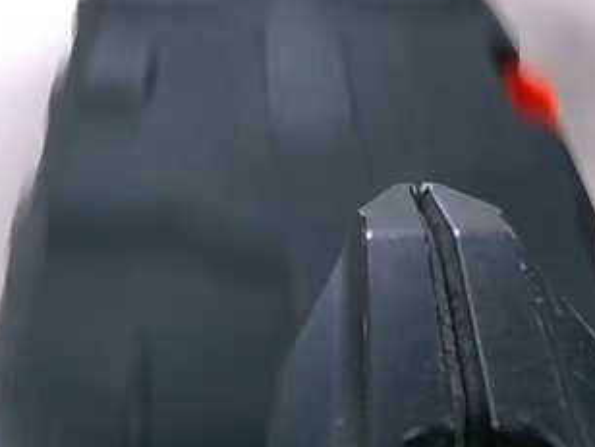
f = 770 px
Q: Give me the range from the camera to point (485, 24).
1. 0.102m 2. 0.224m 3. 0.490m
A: 2. 0.224m
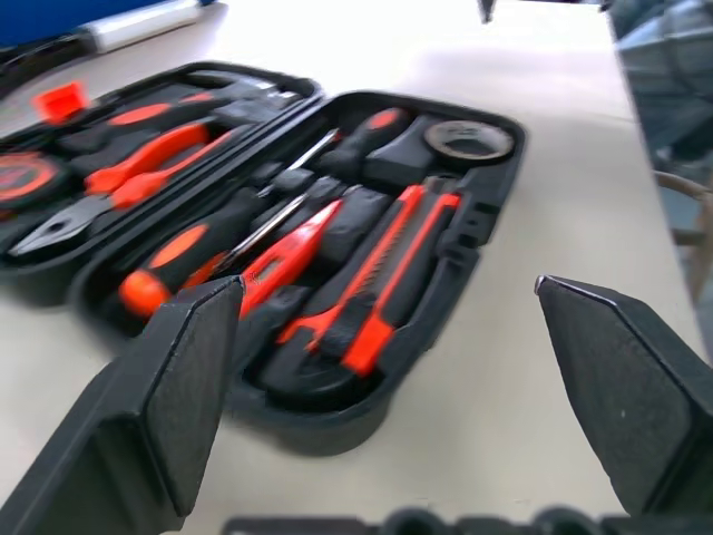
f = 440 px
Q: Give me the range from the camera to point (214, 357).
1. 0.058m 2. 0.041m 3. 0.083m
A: 3. 0.083m
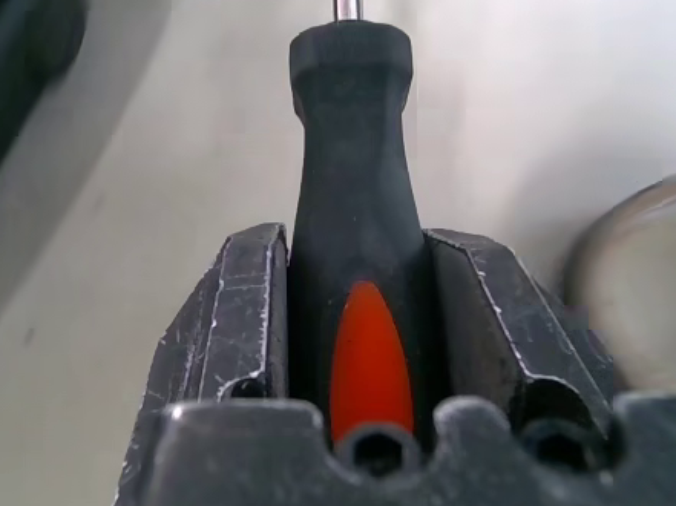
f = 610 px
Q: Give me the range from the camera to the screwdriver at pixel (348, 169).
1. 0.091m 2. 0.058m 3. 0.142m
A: 1. 0.091m
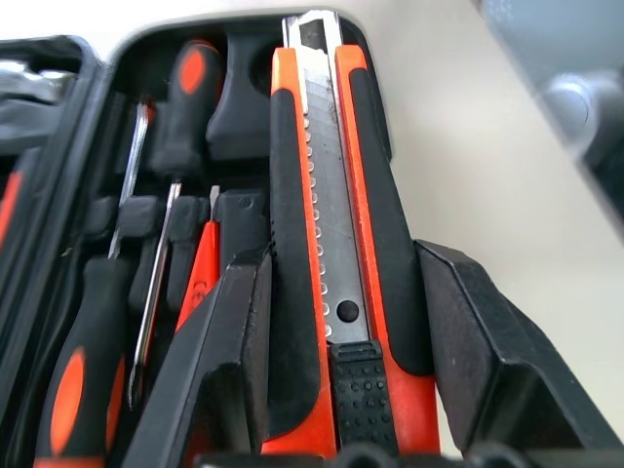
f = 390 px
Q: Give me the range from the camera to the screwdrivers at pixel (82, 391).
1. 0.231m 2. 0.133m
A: 2. 0.133m
